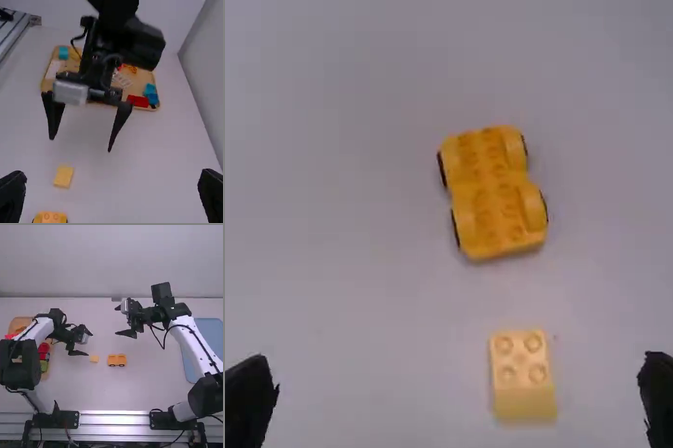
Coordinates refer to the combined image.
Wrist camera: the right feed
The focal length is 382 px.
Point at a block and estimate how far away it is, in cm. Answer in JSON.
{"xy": [524, 376], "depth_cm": 20.8}
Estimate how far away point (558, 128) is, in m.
0.290
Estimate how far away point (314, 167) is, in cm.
30.2
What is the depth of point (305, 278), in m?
0.262
